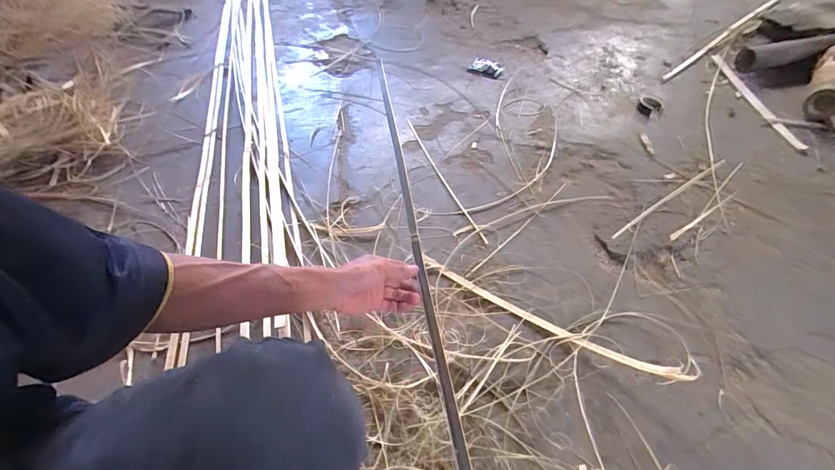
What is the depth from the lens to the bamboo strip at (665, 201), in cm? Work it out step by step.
Edge pixels: (611, 237), (724, 160)
True size across the line of sight ≈ 29.5 cm
Size in pixels = √((724 - 611)² + (237 - 160)²) = 137 px
Focal length ≈ 400 px
Depth = focal length · true size / size in pixels = 400 · 29.5 / 137 = 86.1 cm
